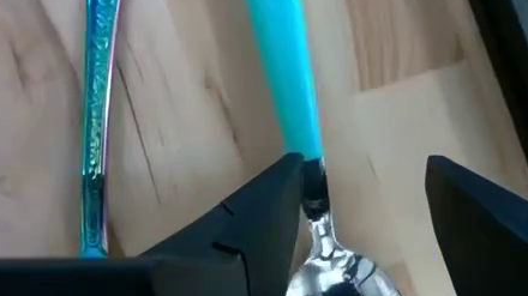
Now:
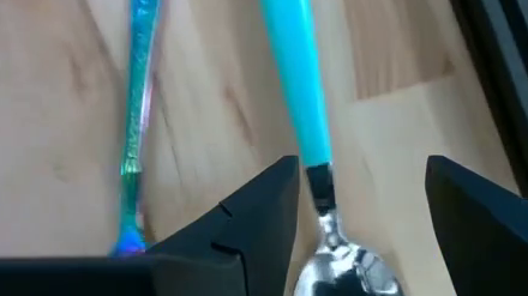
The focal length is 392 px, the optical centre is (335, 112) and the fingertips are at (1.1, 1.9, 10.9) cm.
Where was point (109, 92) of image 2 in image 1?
[62, 86]
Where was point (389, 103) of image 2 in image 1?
[395, 93]
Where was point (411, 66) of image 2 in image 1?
[419, 53]
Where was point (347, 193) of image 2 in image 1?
[343, 195]
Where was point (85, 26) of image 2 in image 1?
[29, 7]
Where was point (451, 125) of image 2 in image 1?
[464, 116]
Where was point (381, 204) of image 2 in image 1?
[382, 205]
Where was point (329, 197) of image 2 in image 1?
[322, 198]
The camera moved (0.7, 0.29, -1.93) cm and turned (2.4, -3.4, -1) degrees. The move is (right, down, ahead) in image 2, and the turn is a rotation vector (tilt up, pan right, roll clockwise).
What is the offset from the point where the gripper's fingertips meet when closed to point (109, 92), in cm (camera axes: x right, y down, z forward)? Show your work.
Same point in image 1: (62, 86)
Lens distortion: small
Without the rotation = (62, 86) rotated by (-2.4, 3.4, 1) degrees = (96, 99)
Shift in x = 96 - 109 = -13 px
Pixels from centre = 96 - 335 = -239 px
Depth = (focal length · move right - pixels from centre · move ahead) / shift = (392 · 0.7 - (-239) · (-1.93)) / (-13) = (274.4 - 461.27) / (-13) = -186.87 / (-13) = 14.4 cm
Right of the camera = (x - centre x) · depth / focal length = (109 - 335) · 14.4 / 392 = -8.3 cm
Down from the camera = (y - centre y) · depth / focal length = (92 - 112) · 14.4 / 392 = -0.7 cm
From the fingertips = (right, down, depth) - fingertips = (-8.3, -0.7, 14.4) - (1.1, 1.9, 10.9) = (-9.4, -2.6, 3.5) cm
Between the fingers? no
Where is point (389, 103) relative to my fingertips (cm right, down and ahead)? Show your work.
Same point in image 1: (395, 93)
Lens distortion: small
Without the rotation = (395, 93) rotated by (-2.4, 3.4, 1) degrees = (419, 111)
Shift in x = 419 - 389 = 30 px
Pixels from centre = 419 - 335 = 84 px
Depth = (focal length · move right - pixels from centre · move ahead) / shift = (392 · 0.7 - 84 · (-1.93)) / 30 = (274.4 - (-162.12)) / 30 = 436.52 / 30 = 14.6 cm
Right of the camera = (x - centre x) · depth / focal length = (389 - 335) · 14.6 / 392 = 2.0 cm
Down from the camera = (y - centre y) · depth / focal length = (103 - 112) · 14.6 / 392 = -0.3 cm
From the fingertips = (right, down, depth) - fingertips = (2.0, -0.3, 14.6) - (1.1, 1.9, 10.9) = (0.9, -2.2, 3.7) cm
Between the fingers? no
